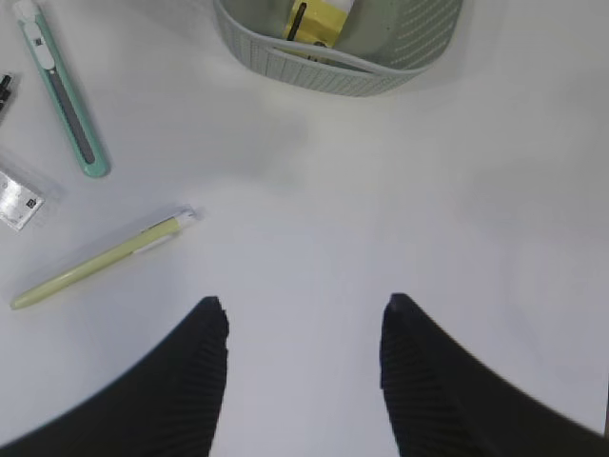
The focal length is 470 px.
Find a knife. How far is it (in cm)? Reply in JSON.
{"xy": [62, 95], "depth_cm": 31.9}
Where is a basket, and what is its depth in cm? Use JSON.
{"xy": [333, 71], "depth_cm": 28.2}
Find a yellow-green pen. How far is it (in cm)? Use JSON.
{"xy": [106, 258], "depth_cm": 31.2}
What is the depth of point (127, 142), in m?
0.331
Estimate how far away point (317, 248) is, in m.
0.349
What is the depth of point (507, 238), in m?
0.375
